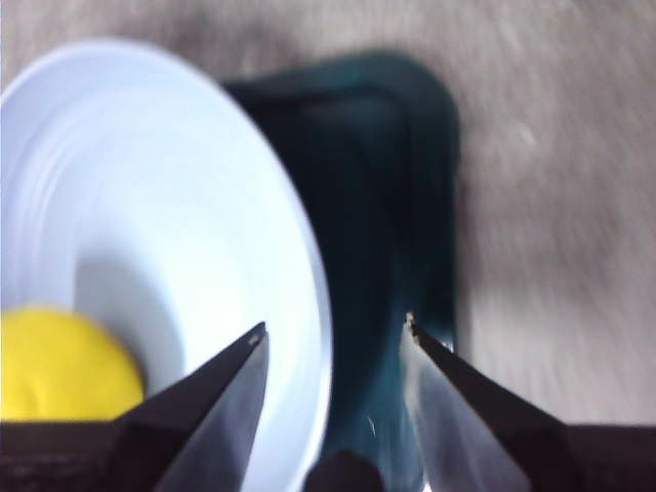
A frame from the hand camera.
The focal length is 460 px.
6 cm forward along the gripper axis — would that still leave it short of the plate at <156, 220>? Yes.
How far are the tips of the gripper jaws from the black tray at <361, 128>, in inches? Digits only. 2.9
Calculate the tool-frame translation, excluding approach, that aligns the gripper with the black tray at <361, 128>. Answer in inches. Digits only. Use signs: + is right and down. (0.3, -2.1)
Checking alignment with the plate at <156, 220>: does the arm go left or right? left
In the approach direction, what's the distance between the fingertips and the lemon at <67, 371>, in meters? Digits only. 0.047
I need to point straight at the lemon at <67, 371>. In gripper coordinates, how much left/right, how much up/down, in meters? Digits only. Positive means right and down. (-0.106, 0.040)
